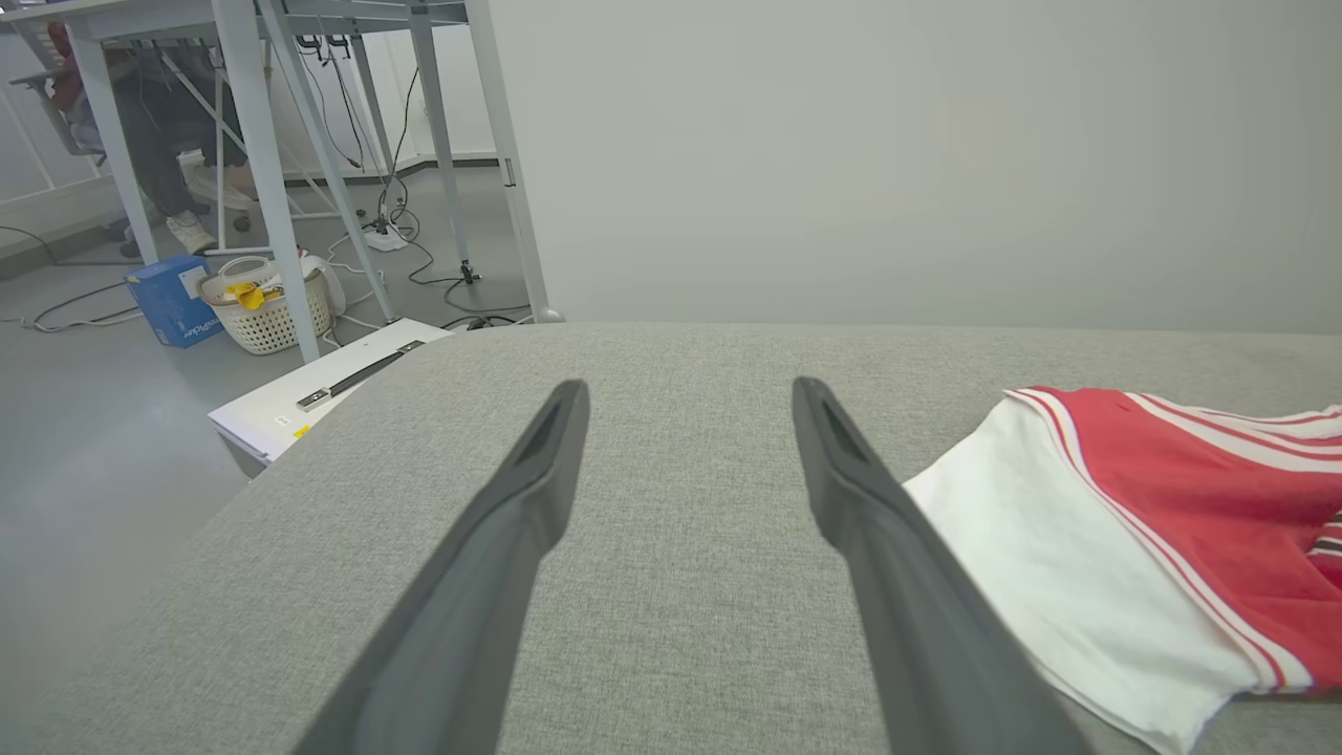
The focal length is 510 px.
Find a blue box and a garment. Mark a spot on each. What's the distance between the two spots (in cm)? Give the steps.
Blue box: at (165, 284), depth ~ 104.8 cm
Garment: at (1129, 510), depth ~ 21.3 cm
Offset across the image ~ 130.7 cm
Depth offset = 104.8 - 21.3 = 83.5 cm
Total distance = sqrt(offset across the image**2 + depth offset**2) = sqrt(130.7**2 + 83.5**2) = 155.1 cm
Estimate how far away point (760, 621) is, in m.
0.19
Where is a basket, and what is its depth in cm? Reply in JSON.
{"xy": [258, 326], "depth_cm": 101.4}
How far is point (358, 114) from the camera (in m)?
1.89
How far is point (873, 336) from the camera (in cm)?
37.4
